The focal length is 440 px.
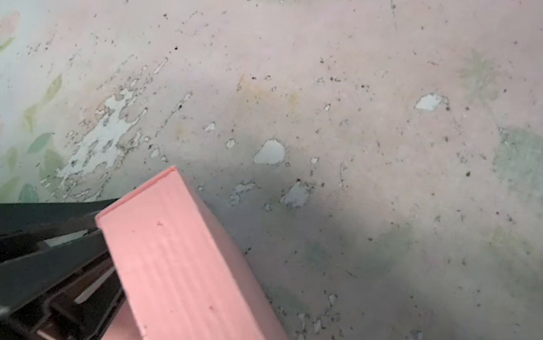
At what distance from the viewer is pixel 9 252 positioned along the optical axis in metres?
0.181

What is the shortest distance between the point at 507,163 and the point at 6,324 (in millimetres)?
251

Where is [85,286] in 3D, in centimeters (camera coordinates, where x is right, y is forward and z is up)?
(-8.9, 20.0, -5.3)

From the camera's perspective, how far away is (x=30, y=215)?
0.184 m

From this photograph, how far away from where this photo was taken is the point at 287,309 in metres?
0.255

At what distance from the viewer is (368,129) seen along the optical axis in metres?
0.282

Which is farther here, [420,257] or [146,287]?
[420,257]

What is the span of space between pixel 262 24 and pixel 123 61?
133 millimetres

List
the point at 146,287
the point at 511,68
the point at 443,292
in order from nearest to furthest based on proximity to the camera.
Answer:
the point at 146,287 < the point at 443,292 < the point at 511,68

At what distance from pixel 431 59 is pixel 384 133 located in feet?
0.175

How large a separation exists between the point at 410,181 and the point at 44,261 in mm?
196

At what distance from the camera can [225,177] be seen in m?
0.303

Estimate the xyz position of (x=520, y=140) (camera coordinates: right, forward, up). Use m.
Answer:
(0.133, 0.251, 0.014)

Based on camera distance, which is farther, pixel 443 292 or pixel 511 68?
pixel 511 68

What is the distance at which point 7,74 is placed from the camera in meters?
0.441

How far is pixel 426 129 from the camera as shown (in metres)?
0.270

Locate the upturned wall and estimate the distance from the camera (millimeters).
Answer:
[205,320], 145 millimeters

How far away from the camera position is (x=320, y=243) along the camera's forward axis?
0.264 meters
